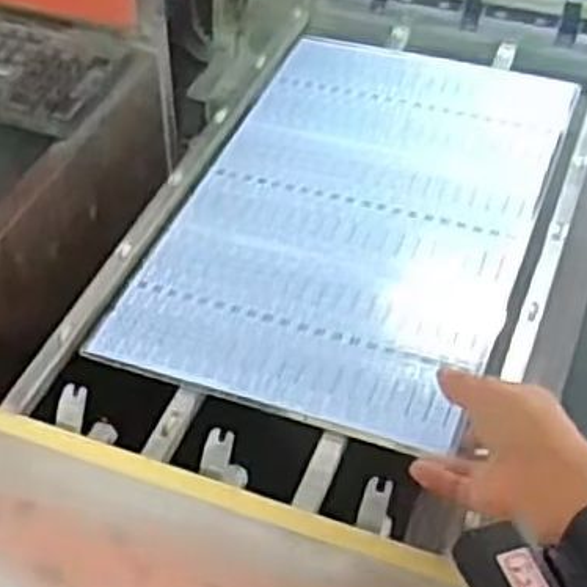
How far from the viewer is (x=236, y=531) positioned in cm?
53.3

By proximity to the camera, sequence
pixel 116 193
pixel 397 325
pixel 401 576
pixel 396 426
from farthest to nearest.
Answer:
pixel 116 193
pixel 397 325
pixel 396 426
pixel 401 576

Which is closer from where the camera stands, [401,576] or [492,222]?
[401,576]

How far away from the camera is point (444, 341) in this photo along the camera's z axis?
2.346ft

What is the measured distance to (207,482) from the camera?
0.565 metres

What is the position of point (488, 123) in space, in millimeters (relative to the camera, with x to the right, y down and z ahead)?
(175, -152, 906)

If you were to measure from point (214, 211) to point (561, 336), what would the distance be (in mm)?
302

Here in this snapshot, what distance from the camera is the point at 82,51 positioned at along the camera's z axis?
0.936m

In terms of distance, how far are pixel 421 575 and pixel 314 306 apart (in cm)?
26.9

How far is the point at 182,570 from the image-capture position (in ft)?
1.690

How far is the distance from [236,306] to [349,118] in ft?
0.856

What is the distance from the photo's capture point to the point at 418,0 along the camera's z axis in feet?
3.472

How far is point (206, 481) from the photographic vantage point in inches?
22.38

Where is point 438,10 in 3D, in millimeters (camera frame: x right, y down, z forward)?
(149, -293, 1054)

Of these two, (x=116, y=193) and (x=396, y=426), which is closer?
(x=396, y=426)

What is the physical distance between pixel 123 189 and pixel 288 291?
0.966 ft

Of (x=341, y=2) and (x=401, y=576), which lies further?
(x=341, y=2)

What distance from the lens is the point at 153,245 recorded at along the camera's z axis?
78.9 cm

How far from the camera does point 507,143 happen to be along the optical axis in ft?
2.888

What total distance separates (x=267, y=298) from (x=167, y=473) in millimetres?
212

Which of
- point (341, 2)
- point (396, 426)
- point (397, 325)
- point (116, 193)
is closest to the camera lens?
point (396, 426)

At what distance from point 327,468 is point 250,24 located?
0.659 metres

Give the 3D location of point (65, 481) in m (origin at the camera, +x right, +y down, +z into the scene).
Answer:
(-0.134, 0.110, 0.552)
